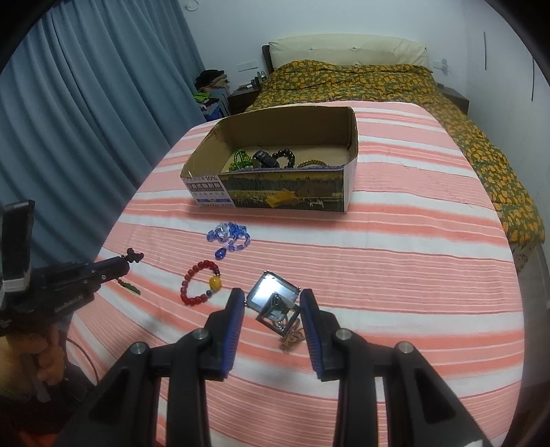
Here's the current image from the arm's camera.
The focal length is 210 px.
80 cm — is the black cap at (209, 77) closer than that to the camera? no
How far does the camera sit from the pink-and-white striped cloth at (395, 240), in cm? That's 25.4 cm.
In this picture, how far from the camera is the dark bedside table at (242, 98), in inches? Around 76.7 in.
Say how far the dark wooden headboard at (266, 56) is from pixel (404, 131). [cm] About 212.9 cm.
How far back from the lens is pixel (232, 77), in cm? Maybe 199.3 cm.
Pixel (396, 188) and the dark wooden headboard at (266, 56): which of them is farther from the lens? The dark wooden headboard at (266, 56) is further.
